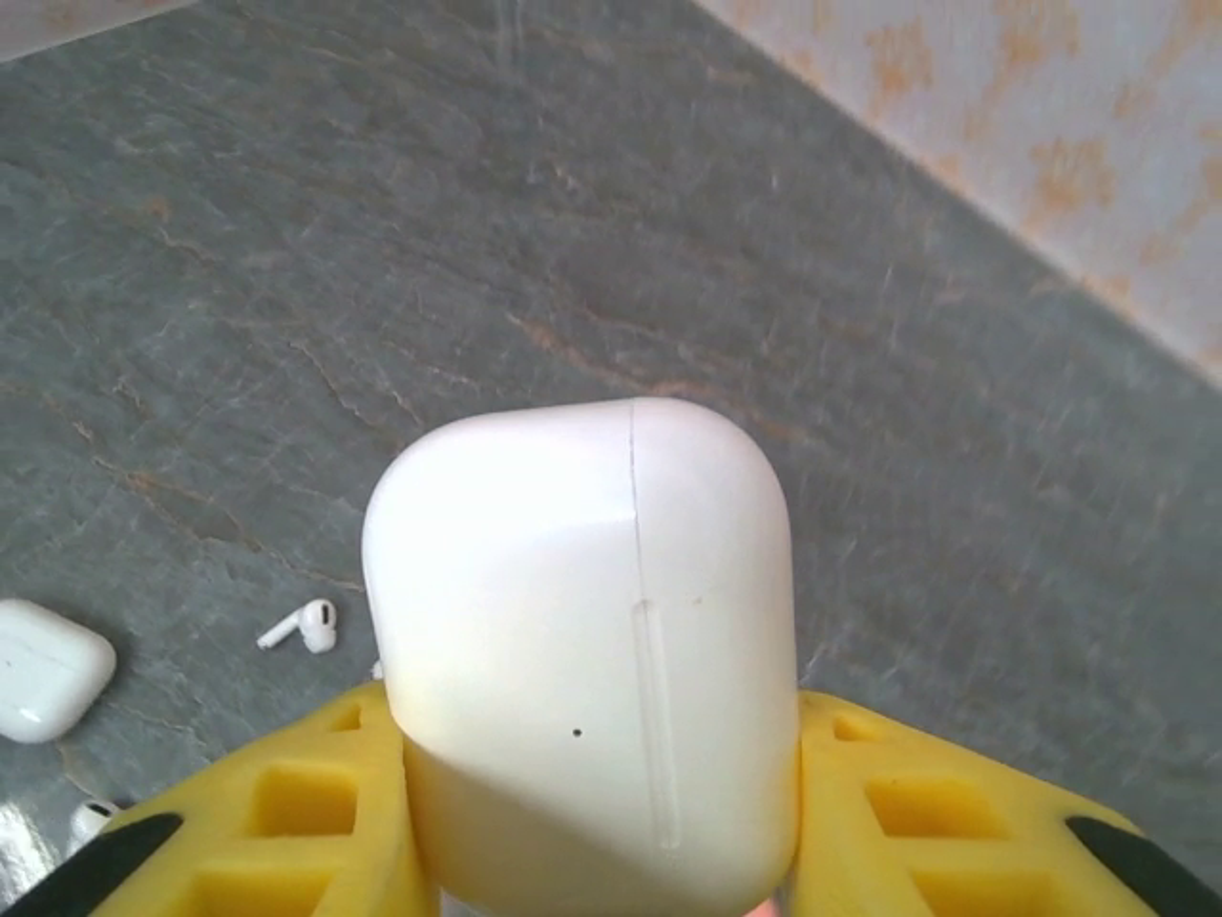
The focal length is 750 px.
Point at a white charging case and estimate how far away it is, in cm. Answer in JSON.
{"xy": [579, 572], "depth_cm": 6.9}
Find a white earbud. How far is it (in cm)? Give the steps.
Location: (312, 619)
Endpoints: (273, 626), (335, 626)
Size in the image = 335 - 273 = 62 px
Actual size ≈ 2.7 cm
Depth = focal length × actual size / size in the image = 750 × 2.7 / 62 = 32.7 cm
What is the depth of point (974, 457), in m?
0.41
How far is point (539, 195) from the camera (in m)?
0.47
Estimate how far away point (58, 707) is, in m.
0.29
